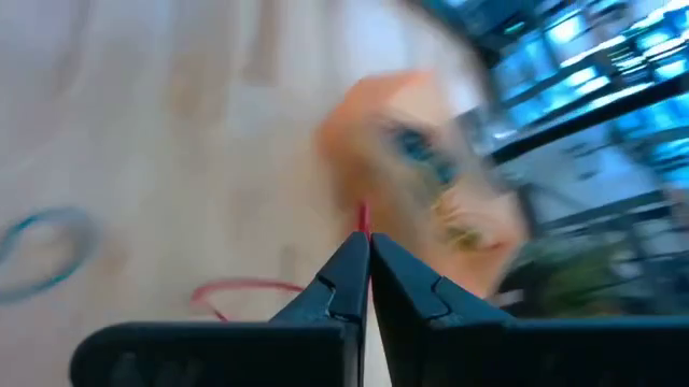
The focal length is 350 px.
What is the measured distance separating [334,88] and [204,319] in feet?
0.755

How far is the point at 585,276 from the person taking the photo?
12.18 inches

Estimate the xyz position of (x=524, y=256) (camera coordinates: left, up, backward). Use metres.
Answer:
(-0.197, -0.071, -0.378)

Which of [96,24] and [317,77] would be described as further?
[317,77]

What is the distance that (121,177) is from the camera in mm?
187

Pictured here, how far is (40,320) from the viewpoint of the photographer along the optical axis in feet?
0.483

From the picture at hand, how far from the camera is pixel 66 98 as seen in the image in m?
0.184

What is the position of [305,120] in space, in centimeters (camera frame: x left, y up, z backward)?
(3.2, 5.8, -29.2)

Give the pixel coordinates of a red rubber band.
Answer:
[363,219]

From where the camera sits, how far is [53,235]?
160mm

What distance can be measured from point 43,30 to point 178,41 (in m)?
0.073

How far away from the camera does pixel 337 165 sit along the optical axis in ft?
0.944

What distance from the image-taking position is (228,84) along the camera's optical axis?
25.6cm

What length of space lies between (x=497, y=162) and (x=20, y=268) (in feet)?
1.548

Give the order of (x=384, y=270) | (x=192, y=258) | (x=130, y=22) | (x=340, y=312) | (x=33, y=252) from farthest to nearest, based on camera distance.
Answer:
(x=130, y=22) → (x=192, y=258) → (x=33, y=252) → (x=384, y=270) → (x=340, y=312)

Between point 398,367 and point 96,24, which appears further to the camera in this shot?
point 96,24

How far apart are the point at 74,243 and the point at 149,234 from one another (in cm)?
3.2

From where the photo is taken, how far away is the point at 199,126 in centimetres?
22.8
